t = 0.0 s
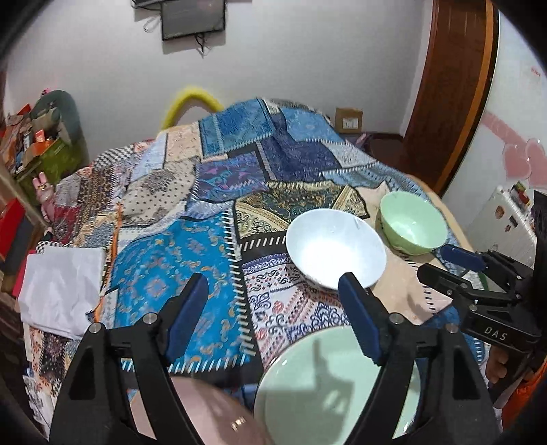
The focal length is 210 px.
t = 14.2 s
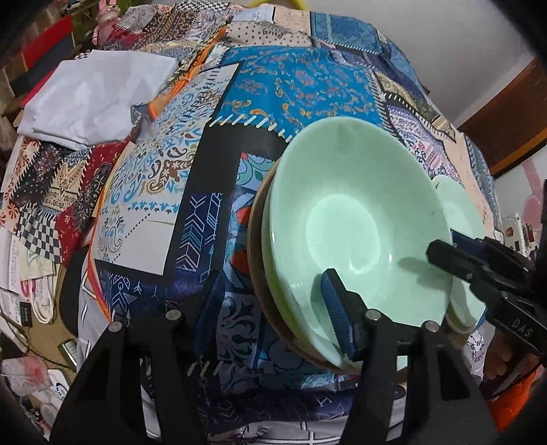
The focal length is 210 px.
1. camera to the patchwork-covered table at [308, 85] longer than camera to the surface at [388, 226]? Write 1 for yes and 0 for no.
1
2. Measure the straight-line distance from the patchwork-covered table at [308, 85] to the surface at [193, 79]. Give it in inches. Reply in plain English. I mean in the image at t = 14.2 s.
I get 5.9 inches.
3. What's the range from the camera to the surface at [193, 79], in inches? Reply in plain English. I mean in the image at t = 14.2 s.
The depth is 8.5 inches.
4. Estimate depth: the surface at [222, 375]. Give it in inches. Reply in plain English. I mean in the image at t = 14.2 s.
The depth is 4.5 inches.
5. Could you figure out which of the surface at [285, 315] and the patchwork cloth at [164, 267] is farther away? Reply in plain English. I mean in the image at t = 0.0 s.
The patchwork cloth at [164, 267] is more distant.
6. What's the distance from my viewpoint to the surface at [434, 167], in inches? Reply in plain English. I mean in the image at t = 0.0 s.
The depth is 59.9 inches.
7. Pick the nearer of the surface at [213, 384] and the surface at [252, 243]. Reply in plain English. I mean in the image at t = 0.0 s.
Closer: the surface at [213, 384]
